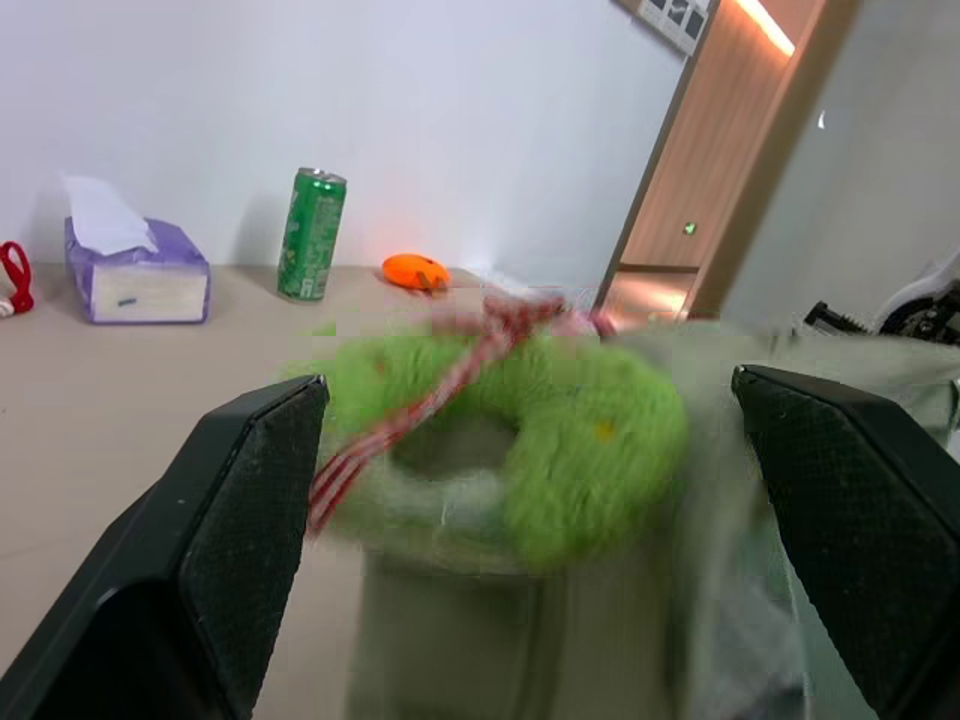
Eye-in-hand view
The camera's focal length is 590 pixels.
Which side, left or right, should the arm veer to avoid clipping the tissue box near (135,285)?
Answer: right
Suppose each object is pasted where the other one was. Is the keychain near (15,261) now to the right or left of the can near (318,198)?
Answer: right
Which way would you flick the can near (318,198), right or left from the camera's view, to widen its gap to the keychain near (15,261)?
Answer: right
